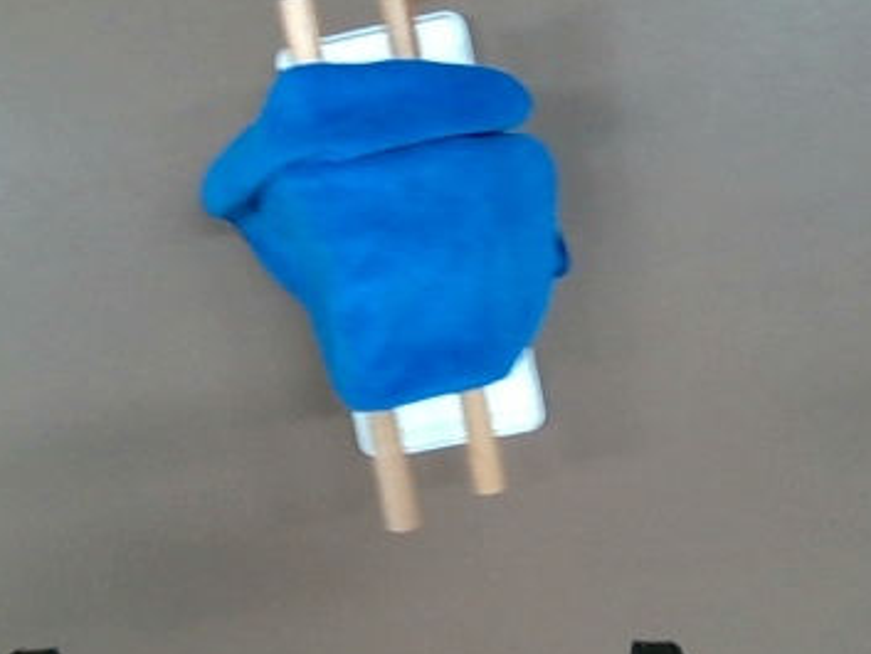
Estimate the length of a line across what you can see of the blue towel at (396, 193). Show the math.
Actual size ~ 16.6 cm
Edges: (303, 64), (514, 356)
Apparent size = sqrt((514 - 303)**2 + (356 - 64)**2) = 360 px
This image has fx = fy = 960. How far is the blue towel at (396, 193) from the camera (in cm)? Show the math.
Depth = focal length * actual size / apparent size = 960 * 16.6 / 360 = 44.3 cm
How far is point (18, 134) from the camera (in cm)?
55.5
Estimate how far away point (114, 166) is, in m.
0.553
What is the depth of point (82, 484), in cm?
57.7
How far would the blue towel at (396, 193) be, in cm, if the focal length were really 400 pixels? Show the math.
Depth = focal length * actual size / apparent size = 400 * 16.6 / 360 = 18.4 cm
